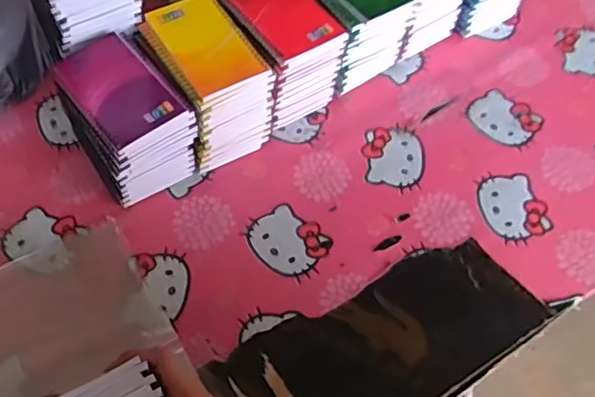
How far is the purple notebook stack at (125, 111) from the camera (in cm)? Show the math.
Edge pixels: (87, 44), (174, 186)
Actual span ~ 17.5 cm
Span in pixels = sqrt((174 - 87)**2 + (186 - 44)**2) = 167 px
Focal length ~ 610 px
Distance = focal length * actual span / span in pixels = 610 * 17.5 / 167 = 63.9 cm
